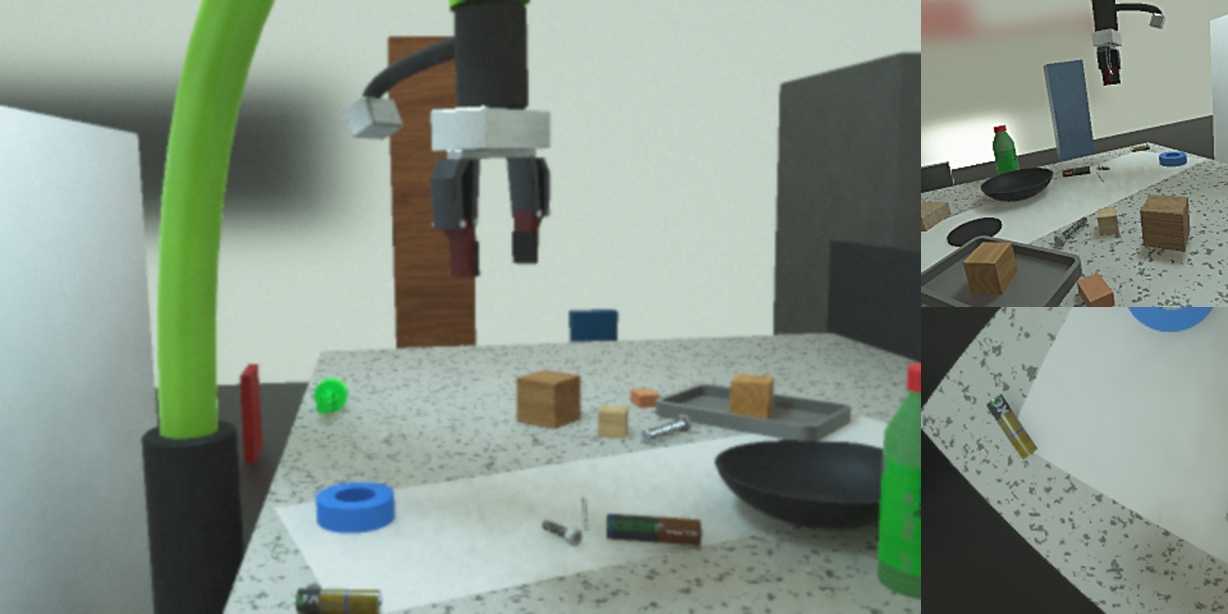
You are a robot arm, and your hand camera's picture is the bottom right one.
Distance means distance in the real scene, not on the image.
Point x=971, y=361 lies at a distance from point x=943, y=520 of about 132cm.
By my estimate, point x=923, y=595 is 174cm from the camera.
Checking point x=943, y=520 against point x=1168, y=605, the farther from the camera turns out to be point x=943, y=520.
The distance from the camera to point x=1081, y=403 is 31cm.
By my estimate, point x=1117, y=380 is 30cm from the camera.
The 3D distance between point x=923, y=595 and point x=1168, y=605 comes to 164cm.
